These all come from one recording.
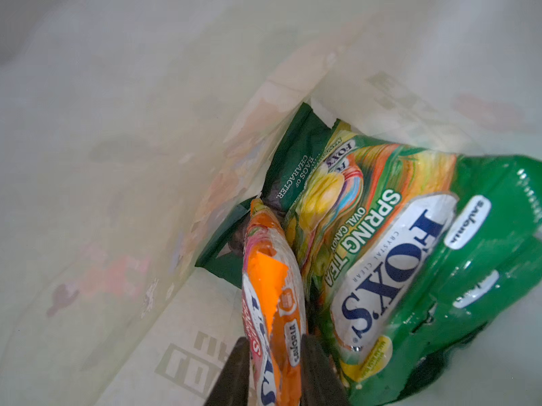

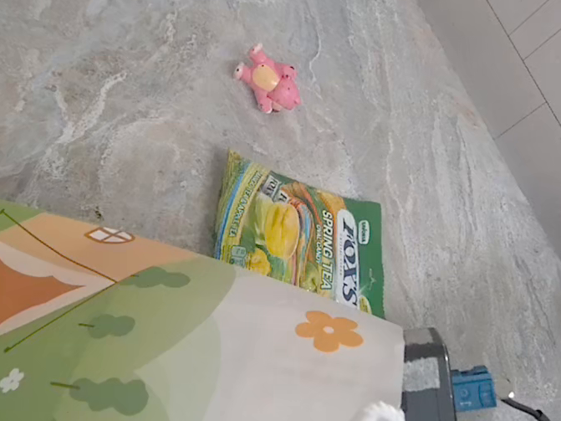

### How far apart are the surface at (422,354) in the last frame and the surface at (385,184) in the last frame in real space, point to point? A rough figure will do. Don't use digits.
Thirty-seven centimetres.

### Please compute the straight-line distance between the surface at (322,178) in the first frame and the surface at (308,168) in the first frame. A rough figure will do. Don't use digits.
Three centimetres.

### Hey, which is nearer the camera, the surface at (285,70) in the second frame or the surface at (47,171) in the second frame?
The surface at (47,171) in the second frame.

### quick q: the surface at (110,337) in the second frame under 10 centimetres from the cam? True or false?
False.

